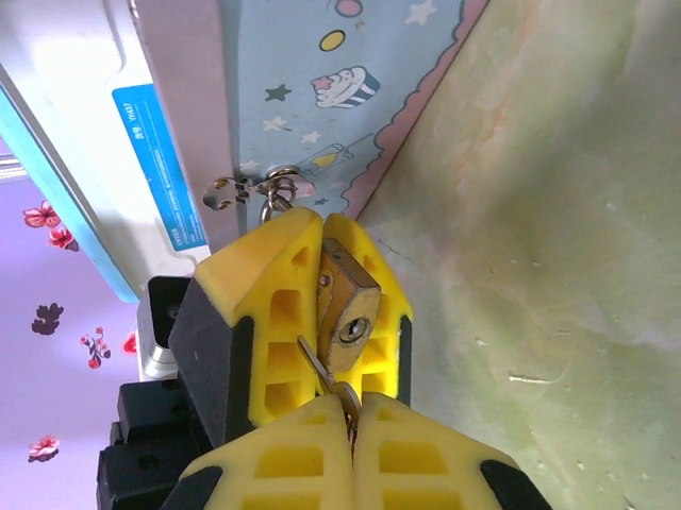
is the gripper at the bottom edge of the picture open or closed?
closed on something thin
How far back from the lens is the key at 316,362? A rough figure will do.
11 cm
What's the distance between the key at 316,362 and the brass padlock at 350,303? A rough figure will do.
2 cm
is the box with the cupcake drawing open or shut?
the side with the cupcake drawing looks shut, with its metal clasp fastened.
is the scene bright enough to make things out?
yes, it's well lit
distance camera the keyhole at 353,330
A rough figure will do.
11 cm
